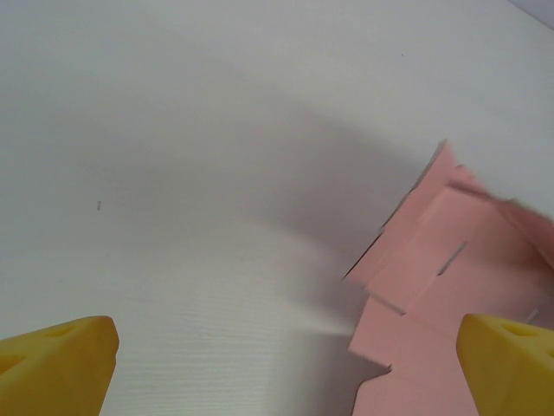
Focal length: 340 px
Which is farther away in this picture, the spot at (331, 341) or the spot at (144, 267)? the spot at (331, 341)
I'm trying to tell which is farther from the camera, the spot at (311, 334) or the spot at (342, 166). the spot at (342, 166)
Please tell me the depth of the spot at (82, 72) as seen from the camera. about 23.0 cm
Tell me the distance between the spot at (342, 166) and the spot at (144, 267). about 18.2 cm
How far is the spot at (331, 341) to the spot at (311, 334)? about 1.8 cm
